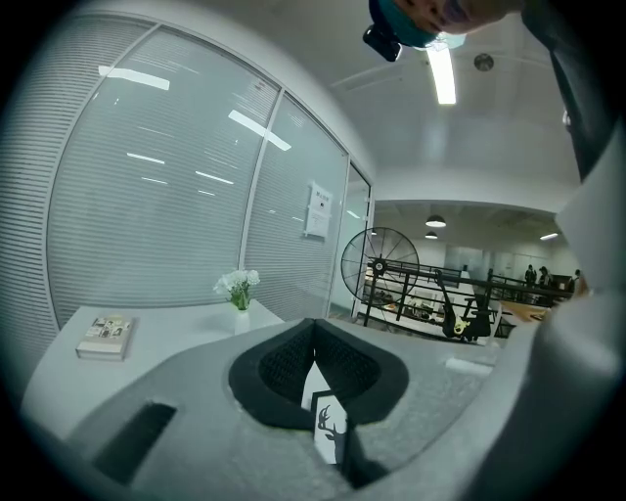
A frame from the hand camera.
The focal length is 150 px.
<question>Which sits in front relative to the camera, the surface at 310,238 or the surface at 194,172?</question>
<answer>The surface at 194,172</answer>
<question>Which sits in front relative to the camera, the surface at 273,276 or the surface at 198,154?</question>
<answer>The surface at 198,154</answer>
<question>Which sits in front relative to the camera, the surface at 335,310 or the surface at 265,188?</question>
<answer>The surface at 265,188</answer>
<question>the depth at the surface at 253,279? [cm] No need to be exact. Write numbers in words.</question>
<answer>Fifty-three centimetres</answer>
